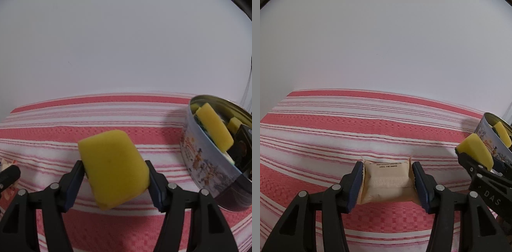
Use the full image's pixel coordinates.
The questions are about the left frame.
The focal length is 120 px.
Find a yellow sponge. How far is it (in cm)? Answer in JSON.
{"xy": [114, 170], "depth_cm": 9.4}
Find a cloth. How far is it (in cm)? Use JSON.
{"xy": [77, 120], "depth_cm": 28.5}
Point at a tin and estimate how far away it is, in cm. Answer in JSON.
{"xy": [203, 165], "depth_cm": 11.0}
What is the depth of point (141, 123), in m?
0.252
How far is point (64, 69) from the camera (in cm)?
36.2
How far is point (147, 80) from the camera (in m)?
0.371
